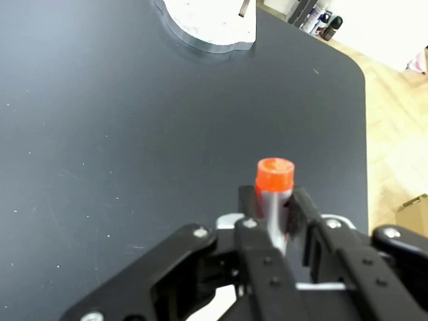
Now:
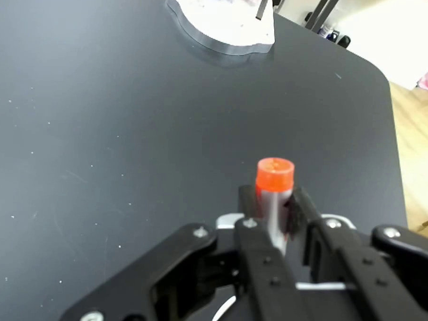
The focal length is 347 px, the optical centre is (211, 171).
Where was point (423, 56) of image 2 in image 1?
[411, 42]
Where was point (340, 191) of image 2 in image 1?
[308, 184]
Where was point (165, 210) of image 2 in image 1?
[149, 203]
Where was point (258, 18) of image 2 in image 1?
[241, 15]
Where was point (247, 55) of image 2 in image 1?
[229, 52]
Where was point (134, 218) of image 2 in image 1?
[121, 211]
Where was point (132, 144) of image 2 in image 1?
[119, 143]
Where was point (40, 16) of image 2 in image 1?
[33, 19]
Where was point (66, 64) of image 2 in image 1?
[58, 67]
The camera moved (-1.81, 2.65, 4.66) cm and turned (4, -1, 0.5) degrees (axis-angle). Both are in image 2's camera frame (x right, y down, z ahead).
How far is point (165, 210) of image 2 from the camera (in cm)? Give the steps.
In image 1: (149, 203)
Lens distortion: small
Corrected for the turn = (149, 203) rotated by (-4, 1, -0.5) degrees = (155, 228)
Disparity in y = 228 - 210 = 18 px
Pixels from centre = 228 - 171 = 57 px
Depth = (focal length · move down - pixels from centre · move ahead) / disparity = (347 · 2.65 - 57 · 4.66) / 18 = (919.55 - 265.62) / 18 = 653.93 / 18 = 36.3 cm
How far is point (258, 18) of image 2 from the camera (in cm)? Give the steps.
In image 1: (241, 15)
Lens distortion: small
Corrected for the turn = (241, 15) rotated by (-4, 1, -0.5) degrees = (245, 43)
Disparity in y = 43 - 18 = 25 px
Pixels from centre = 43 - 171 = -128 px
Depth = (focal length · move down - pixels from centre · move ahead) / disparity = (347 · 2.65 - (-128) · 4.66) / 25 = (919.55 - (-596.48)) / 25 = 1516.03 / 25 = 60.6 cm
